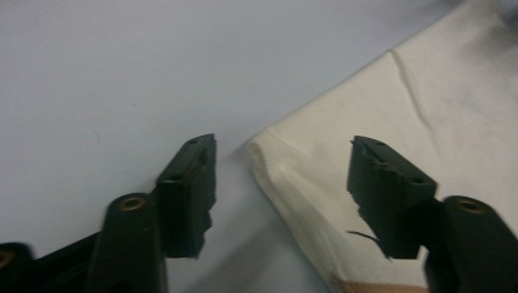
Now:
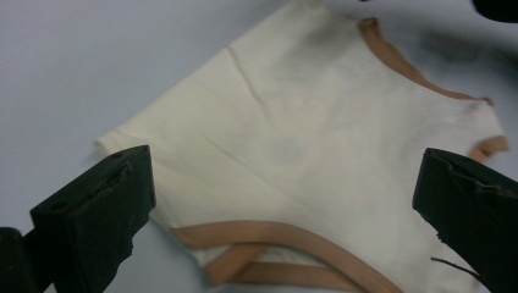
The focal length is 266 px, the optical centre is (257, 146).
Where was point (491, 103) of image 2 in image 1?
out of view
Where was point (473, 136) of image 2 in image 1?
out of view
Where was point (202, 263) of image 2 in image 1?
out of view
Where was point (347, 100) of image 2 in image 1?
out of view
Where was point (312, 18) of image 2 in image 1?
[480, 30]
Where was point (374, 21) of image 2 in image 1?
out of view
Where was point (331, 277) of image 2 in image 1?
out of view
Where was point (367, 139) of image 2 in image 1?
out of view
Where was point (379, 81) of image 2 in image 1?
out of view
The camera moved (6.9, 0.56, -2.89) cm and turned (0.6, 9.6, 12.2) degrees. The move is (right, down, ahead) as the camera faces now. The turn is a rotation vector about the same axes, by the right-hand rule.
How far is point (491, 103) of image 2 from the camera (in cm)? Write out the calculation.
Same point in image 1: out of view, so can't triangulate
Estimated depth ≈ 25.6 cm
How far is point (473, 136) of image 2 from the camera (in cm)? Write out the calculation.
Same point in image 1: out of view, so can't triangulate
Estimated depth ≈ 22.2 cm
